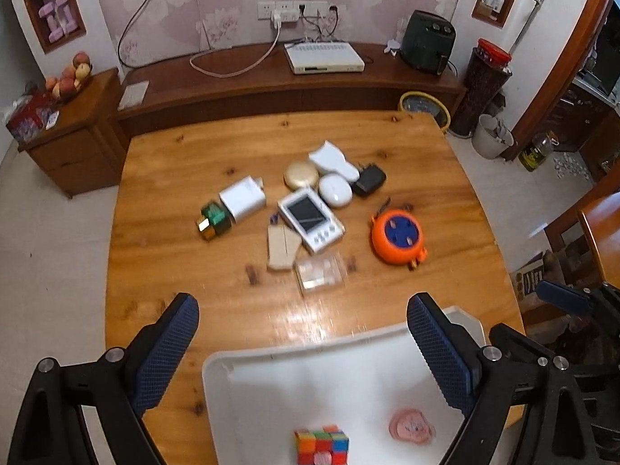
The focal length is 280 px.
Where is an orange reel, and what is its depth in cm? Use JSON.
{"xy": [398, 234], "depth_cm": 36.6}
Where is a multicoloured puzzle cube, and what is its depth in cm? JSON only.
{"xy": [322, 450], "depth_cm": 21.7}
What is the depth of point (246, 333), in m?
0.327
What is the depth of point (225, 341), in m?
0.320
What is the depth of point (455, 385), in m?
0.066
